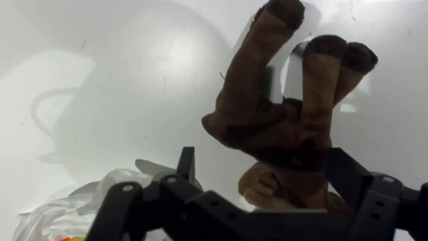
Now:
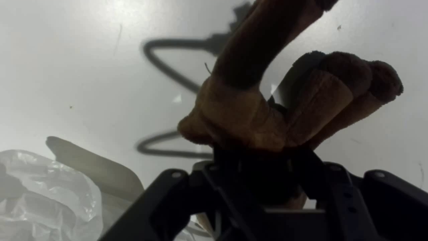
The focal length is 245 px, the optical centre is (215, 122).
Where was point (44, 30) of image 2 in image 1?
[122, 92]
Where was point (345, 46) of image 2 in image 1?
hidden
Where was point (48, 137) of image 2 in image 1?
[136, 160]
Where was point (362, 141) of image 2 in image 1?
[367, 115]
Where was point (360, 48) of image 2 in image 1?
hidden
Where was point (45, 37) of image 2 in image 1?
[124, 96]
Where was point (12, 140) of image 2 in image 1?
[115, 166]
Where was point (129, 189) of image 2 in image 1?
hidden
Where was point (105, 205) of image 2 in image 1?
hidden
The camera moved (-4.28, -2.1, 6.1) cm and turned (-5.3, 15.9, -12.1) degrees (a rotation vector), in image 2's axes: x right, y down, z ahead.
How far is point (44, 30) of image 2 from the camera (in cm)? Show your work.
Same point in image 1: (122, 92)
Lens distortion: small
Corrected for the turn = (122, 92) rotated by (5.3, -15.9, 12.1) degrees = (43, 31)
Parallax in x = 43 - 44 = -1 px, too small to triangulate
Estimated depth ≈ 16.5 cm
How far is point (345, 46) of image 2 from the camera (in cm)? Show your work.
Same point in image 1: hidden, so can't triangulate
Estimated depth ≈ 16.7 cm
